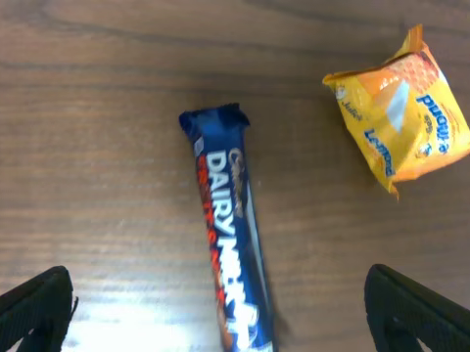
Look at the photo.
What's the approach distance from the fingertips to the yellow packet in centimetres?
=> The remaining forward travel before the fingers are even with the yellow packet is 8.6 centimetres.
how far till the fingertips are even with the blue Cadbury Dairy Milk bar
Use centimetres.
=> The remaining forward travel before the fingers are even with the blue Cadbury Dairy Milk bar is 8.4 centimetres.
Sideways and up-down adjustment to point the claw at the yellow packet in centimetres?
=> The sideways and vertical offset from the gripper's axis to the yellow packet is 9.3 centimetres to the right and 3.6 centimetres up.
